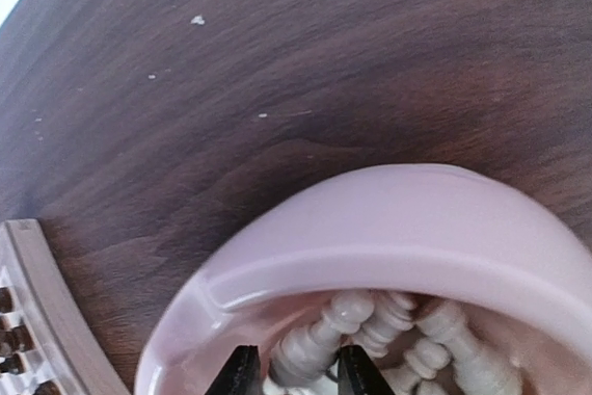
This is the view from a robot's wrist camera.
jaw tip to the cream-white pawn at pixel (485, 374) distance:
5 centimetres
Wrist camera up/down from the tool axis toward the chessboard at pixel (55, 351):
Down
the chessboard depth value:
14 centimetres
